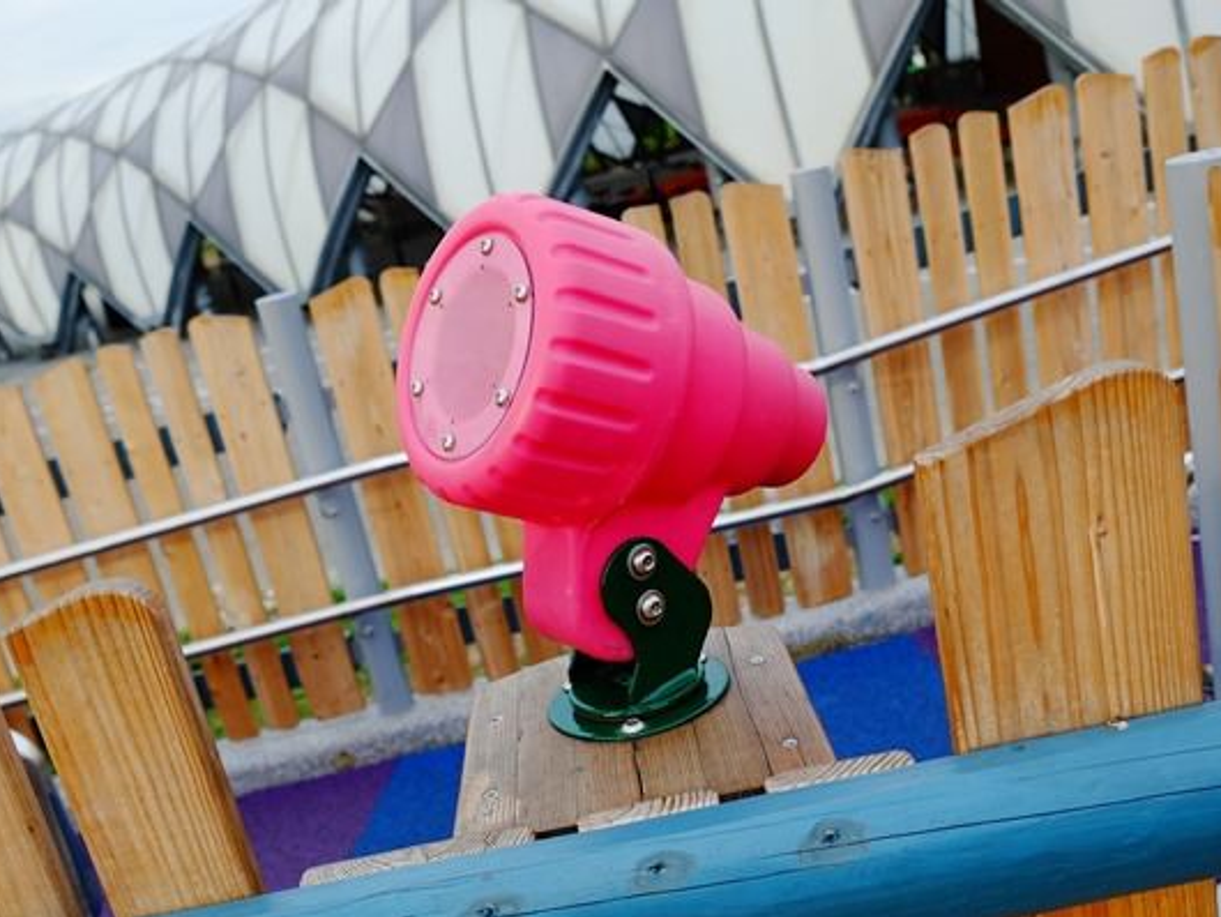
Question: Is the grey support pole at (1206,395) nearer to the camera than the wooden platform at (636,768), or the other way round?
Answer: I'd say the wooden platform.

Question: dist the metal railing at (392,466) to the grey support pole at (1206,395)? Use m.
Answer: I'd say 1.41 m.

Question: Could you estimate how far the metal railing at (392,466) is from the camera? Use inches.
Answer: It's 114 in away.

